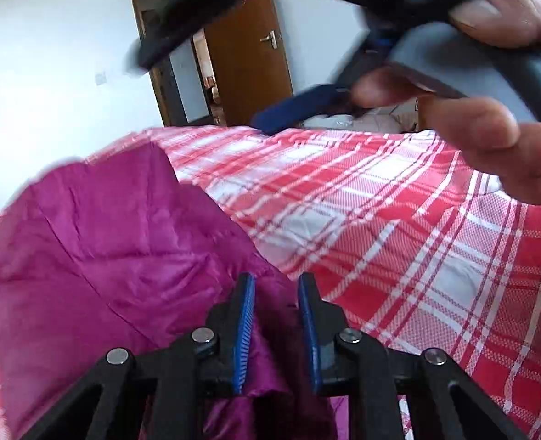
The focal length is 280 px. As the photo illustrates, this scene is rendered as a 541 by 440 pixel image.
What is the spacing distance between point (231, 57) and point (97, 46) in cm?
112.6

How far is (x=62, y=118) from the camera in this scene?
56.47 inches

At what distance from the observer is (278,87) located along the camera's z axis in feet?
6.509

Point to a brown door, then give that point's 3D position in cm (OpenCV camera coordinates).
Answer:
(244, 53), at (-21.8, -133.7, 198.1)

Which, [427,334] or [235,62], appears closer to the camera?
[427,334]

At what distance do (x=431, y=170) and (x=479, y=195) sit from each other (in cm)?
8.0

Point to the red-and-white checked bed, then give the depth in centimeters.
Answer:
(409, 236), 21.7 centimeters

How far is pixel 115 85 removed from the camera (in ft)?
5.352

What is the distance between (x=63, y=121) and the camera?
1440 mm

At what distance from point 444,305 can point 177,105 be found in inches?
143.72

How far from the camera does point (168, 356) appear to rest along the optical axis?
2.72 inches

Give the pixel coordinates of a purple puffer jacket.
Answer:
[111,259]

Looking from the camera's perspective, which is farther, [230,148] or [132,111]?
[132,111]

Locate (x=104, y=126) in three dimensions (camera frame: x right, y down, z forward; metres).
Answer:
(-1.173, -0.640, 1.662)

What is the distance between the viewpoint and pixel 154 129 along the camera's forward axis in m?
1.065

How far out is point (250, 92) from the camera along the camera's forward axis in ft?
7.180

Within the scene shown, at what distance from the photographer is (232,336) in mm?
82

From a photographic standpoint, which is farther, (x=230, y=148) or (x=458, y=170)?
(x=230, y=148)

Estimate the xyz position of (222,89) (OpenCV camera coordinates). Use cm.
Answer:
(-44.3, -119.0, 236.5)

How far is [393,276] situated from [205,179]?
0.342 m
